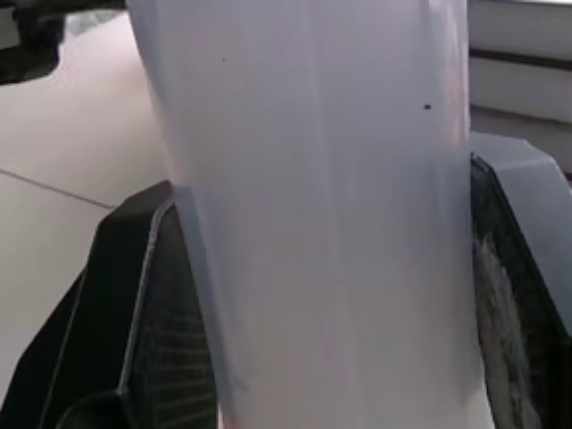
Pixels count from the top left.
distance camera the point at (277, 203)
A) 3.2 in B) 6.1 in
A
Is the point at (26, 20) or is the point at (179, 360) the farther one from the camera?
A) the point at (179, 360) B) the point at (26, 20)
B
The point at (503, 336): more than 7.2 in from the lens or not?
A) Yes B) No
B
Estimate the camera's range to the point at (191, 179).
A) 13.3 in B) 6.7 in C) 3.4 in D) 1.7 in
C
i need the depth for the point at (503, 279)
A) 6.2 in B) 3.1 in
B
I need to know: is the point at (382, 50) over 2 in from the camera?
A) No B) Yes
B
